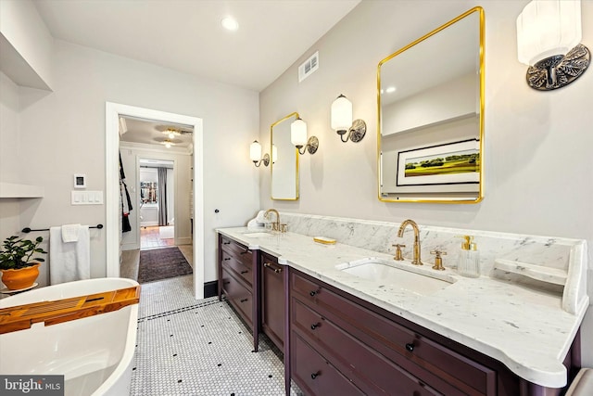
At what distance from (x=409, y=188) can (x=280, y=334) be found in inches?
52.3

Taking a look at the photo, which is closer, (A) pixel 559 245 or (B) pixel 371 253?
(A) pixel 559 245

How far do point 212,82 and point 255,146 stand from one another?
3.12 feet

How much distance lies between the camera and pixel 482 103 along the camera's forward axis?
117cm

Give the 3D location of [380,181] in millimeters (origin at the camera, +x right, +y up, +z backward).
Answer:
(581, 116, -1653)

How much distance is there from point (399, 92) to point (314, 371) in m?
1.73

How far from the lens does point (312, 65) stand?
2.34 meters

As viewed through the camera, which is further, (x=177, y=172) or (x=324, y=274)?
(x=177, y=172)

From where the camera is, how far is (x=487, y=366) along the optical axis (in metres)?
0.63

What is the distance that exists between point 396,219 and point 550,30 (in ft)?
3.52

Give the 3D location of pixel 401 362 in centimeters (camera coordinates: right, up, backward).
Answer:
(37, -57, -83)

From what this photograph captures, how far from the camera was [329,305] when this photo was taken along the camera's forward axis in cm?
116

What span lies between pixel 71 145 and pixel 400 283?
3.06m

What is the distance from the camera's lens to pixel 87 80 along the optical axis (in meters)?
2.35

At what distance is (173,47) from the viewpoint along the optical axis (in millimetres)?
2375

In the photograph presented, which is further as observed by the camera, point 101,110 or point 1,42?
point 101,110

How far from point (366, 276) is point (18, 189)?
101 inches

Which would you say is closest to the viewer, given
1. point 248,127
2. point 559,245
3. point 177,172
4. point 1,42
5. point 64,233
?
point 559,245

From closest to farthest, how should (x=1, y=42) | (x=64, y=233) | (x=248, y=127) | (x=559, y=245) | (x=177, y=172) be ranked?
(x=559, y=245)
(x=1, y=42)
(x=64, y=233)
(x=248, y=127)
(x=177, y=172)

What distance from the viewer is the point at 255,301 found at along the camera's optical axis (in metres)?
1.91

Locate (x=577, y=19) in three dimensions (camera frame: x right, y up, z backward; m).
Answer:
(1.01, 0.64, -0.85)

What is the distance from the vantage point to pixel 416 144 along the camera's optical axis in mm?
1452

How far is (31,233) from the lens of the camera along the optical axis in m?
2.11
